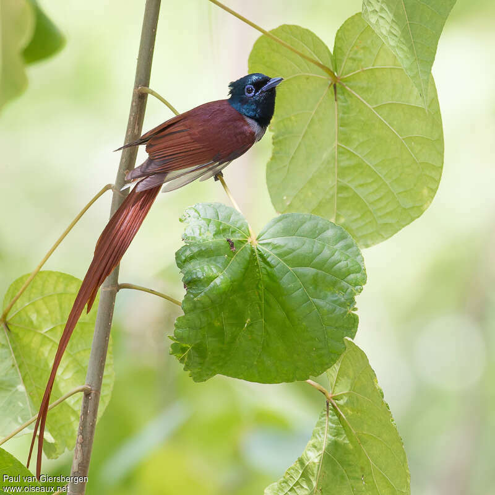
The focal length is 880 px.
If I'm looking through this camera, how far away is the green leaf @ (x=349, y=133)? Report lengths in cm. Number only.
67.1
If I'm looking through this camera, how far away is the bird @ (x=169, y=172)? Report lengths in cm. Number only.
51.1
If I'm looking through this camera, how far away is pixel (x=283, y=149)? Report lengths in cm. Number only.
68.6
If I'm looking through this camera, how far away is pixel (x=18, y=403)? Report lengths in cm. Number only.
63.0
